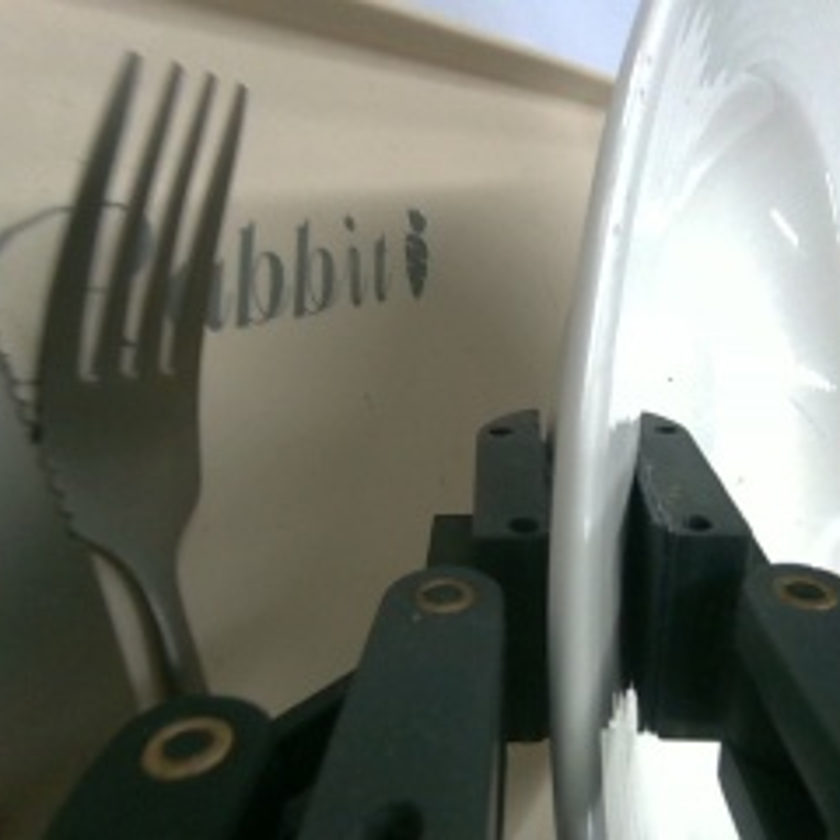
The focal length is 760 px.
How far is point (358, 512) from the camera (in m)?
0.15
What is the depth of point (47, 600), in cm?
9.4
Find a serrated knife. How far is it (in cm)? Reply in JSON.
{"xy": [12, 628], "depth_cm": 9.0}
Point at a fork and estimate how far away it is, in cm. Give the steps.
Location: (120, 393)
Edges: (39, 368), (196, 379)
Apparent span = sqrt((196 - 39)^2 + (379 - 368)^2) = 157 px
Real span: about 2.3 cm
Distance = focal length * real span / apparent span = 760 * 2.3 / 157 = 11.1 cm
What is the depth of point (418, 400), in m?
0.17
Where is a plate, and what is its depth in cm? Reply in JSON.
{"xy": [733, 330], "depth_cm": 18.1}
